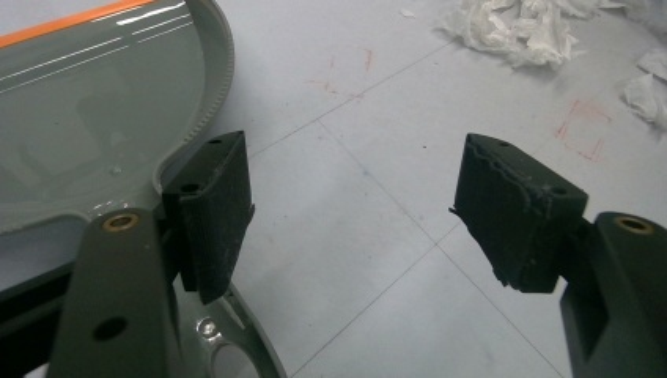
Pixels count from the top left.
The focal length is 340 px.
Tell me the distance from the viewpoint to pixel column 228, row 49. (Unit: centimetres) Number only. 17.0
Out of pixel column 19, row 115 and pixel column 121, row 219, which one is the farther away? pixel column 19, row 115
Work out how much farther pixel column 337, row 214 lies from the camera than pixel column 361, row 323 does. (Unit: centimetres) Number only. 2.2
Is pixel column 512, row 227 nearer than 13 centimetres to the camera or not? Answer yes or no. yes
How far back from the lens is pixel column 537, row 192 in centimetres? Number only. 7.6
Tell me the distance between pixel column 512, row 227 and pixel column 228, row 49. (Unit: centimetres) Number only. 15.2
